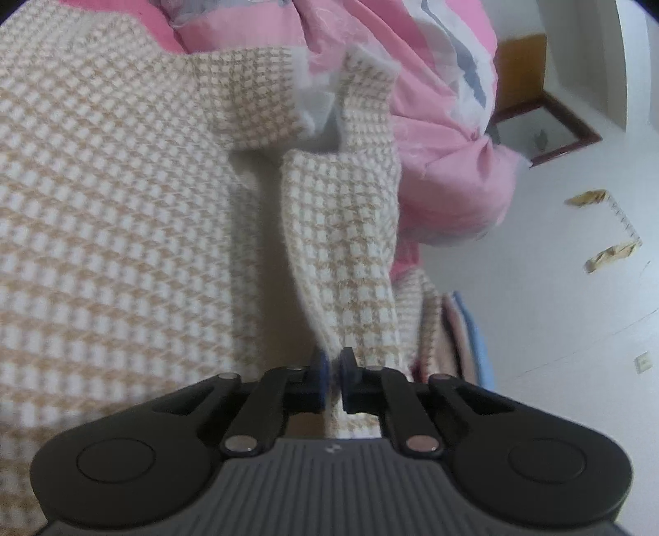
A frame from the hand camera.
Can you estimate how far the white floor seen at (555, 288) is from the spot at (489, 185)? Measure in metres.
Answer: 1.27 metres
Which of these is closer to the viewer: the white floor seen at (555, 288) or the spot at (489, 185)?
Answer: the spot at (489, 185)
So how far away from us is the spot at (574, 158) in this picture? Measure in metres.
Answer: 1.47 metres
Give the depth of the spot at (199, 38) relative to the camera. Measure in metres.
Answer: 0.23 metres
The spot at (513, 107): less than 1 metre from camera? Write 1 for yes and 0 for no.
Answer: 0
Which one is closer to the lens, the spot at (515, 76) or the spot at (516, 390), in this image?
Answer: the spot at (516, 390)
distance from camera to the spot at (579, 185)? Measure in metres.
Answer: 1.39 metres
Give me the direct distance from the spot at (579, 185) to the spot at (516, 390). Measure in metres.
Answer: 1.32 metres
